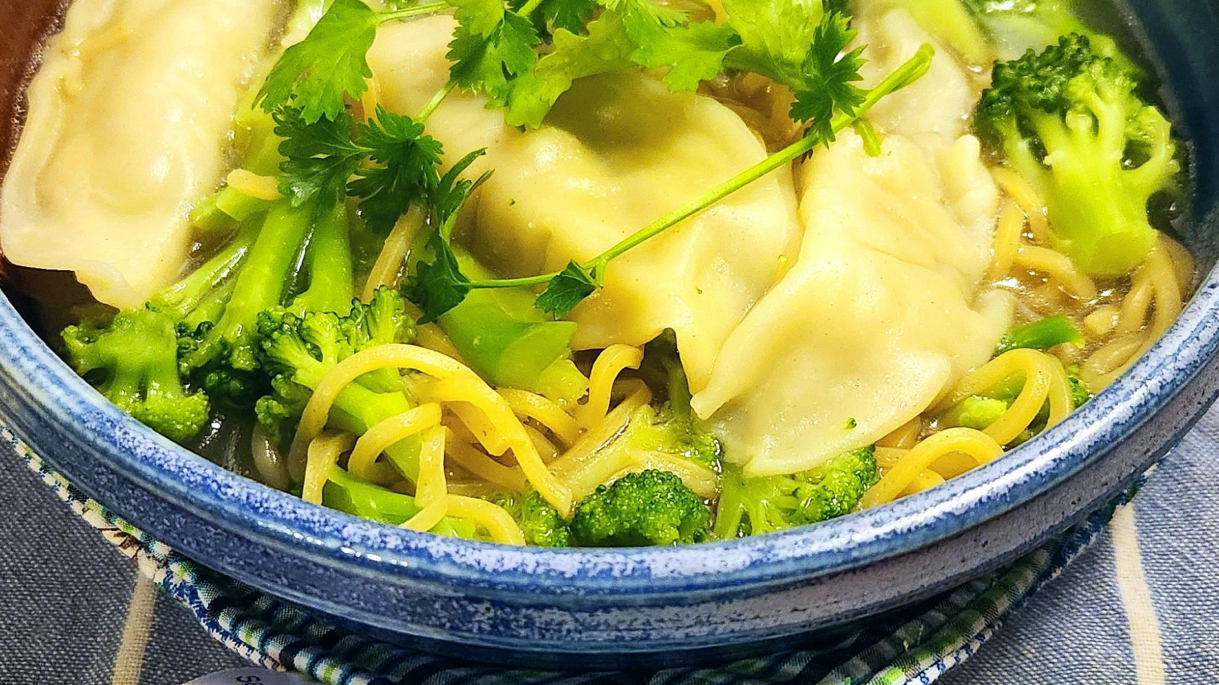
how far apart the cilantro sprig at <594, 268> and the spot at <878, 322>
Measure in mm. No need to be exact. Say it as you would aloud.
forty millimetres
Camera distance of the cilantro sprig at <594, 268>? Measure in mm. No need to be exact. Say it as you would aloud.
three hundred three millimetres
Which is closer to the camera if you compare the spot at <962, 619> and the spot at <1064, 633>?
the spot at <962, 619>
